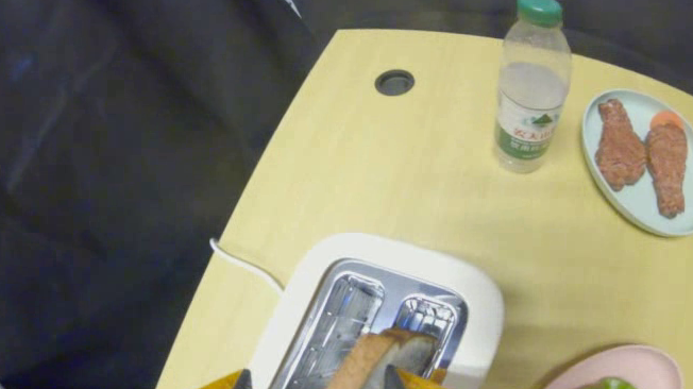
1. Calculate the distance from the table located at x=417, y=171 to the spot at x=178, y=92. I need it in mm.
Approx. 425 millimetres
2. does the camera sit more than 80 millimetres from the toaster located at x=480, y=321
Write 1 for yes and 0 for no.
1
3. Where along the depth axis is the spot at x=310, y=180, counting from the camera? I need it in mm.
Approx. 442 millimetres
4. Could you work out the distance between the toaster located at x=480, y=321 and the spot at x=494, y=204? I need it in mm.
Approx. 230 millimetres
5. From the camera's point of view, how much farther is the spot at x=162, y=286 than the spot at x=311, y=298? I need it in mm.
Approx. 426 millimetres
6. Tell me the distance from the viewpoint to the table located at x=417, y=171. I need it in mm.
Approx. 401 millimetres
